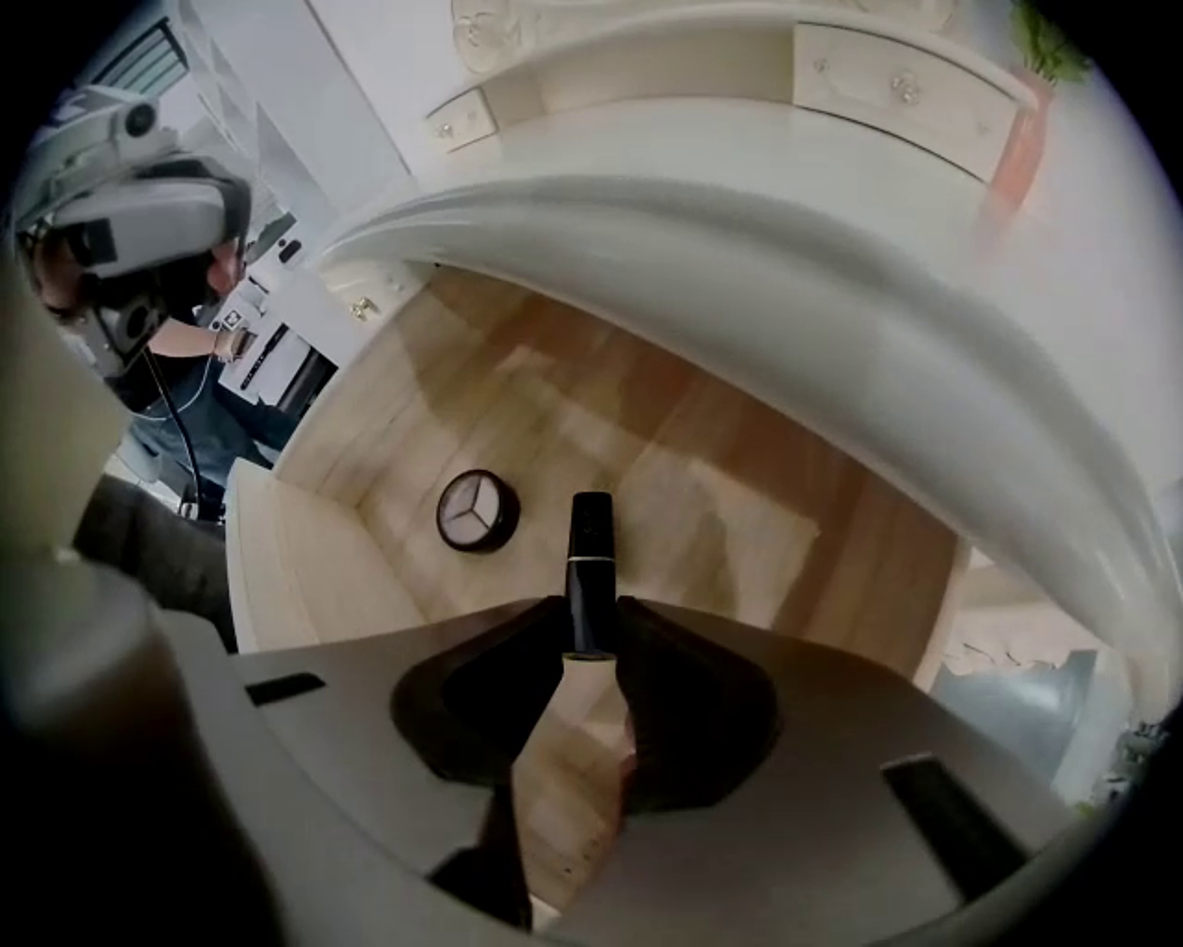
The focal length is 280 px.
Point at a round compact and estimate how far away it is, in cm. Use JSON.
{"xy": [477, 511], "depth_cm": 15.3}
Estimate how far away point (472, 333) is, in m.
0.221
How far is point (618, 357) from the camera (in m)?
0.192
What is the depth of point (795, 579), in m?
0.117
